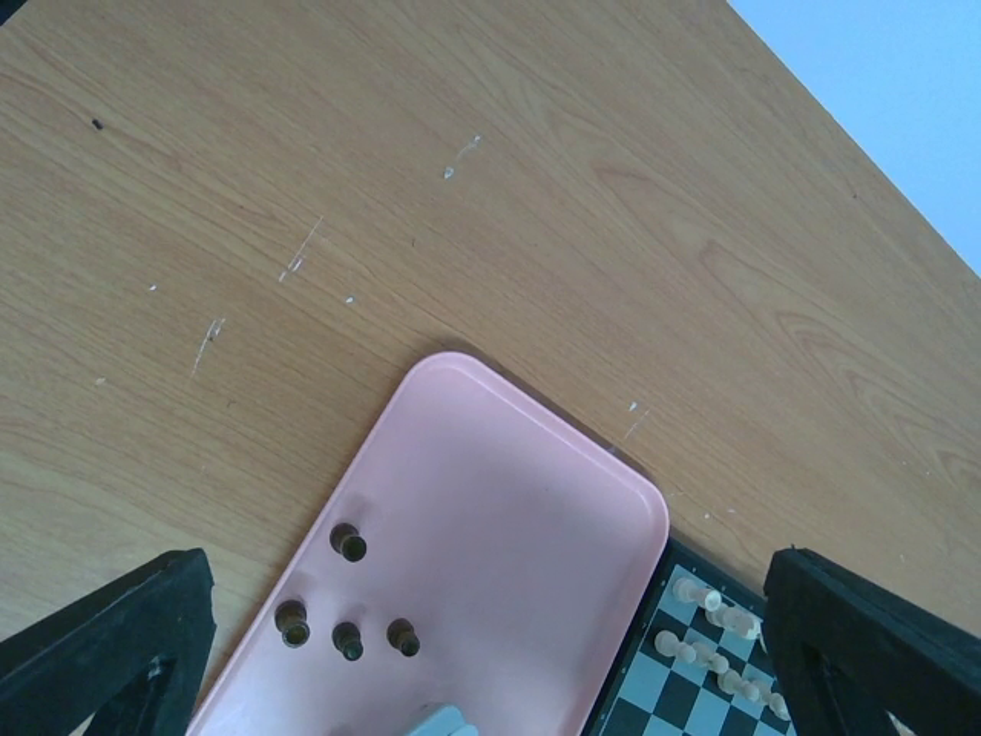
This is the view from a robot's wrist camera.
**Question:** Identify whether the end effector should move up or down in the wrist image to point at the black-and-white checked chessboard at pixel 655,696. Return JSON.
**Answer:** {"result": "down"}

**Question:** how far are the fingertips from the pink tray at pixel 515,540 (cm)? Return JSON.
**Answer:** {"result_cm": 30.1}

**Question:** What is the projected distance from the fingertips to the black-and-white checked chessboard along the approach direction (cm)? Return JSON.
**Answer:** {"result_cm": 20.4}

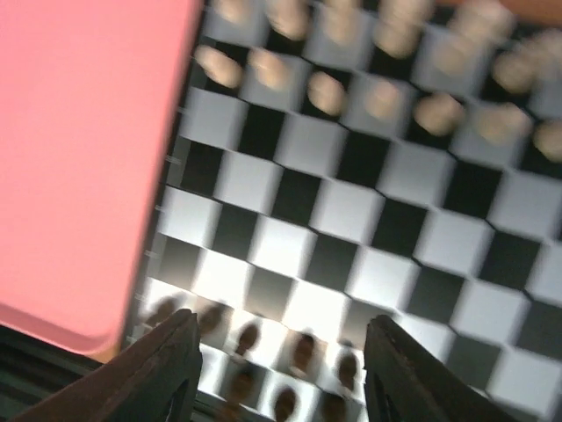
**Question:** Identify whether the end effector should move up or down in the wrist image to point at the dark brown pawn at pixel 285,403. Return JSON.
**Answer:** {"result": "down"}

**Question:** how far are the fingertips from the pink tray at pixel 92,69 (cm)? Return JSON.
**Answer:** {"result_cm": 23.9}

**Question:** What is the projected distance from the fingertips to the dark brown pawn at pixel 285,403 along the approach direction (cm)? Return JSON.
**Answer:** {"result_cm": 6.7}

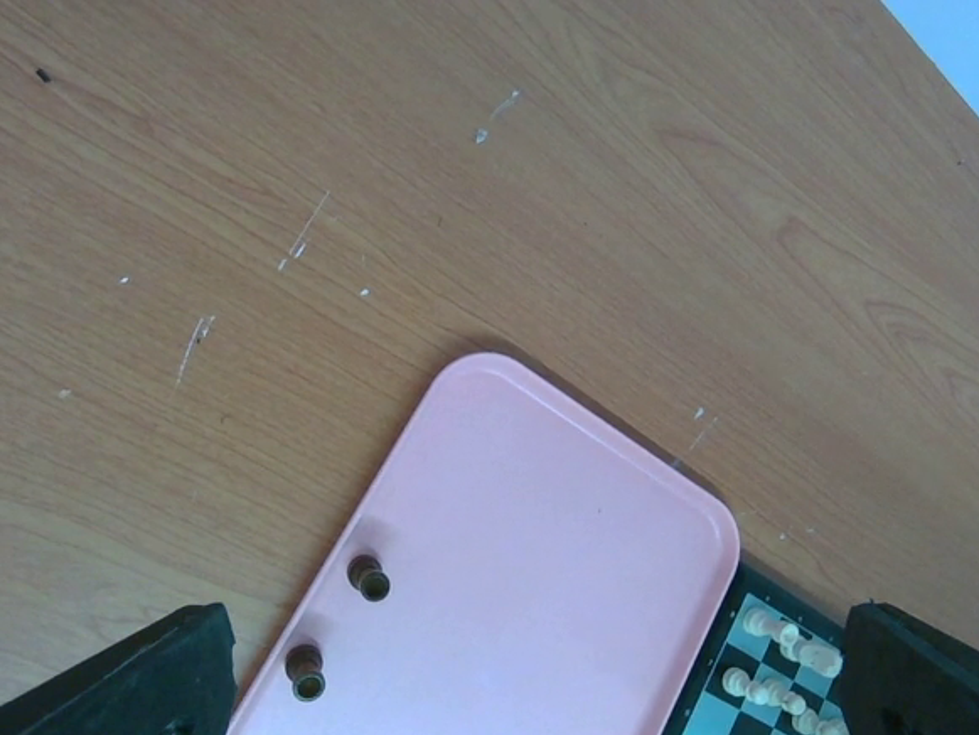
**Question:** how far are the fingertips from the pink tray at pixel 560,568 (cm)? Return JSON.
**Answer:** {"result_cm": 27.8}

